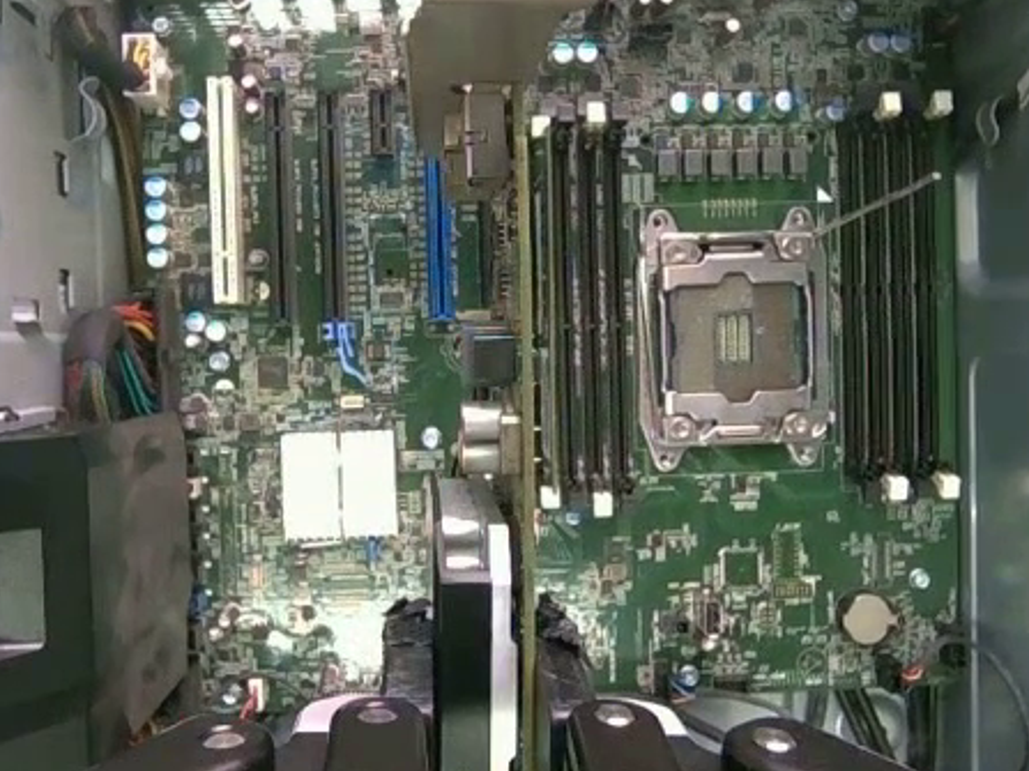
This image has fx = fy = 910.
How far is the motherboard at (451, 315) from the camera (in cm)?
36.0
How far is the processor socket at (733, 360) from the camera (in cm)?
36.1
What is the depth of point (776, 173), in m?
0.357
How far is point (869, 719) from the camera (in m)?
0.377
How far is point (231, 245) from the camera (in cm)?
34.3
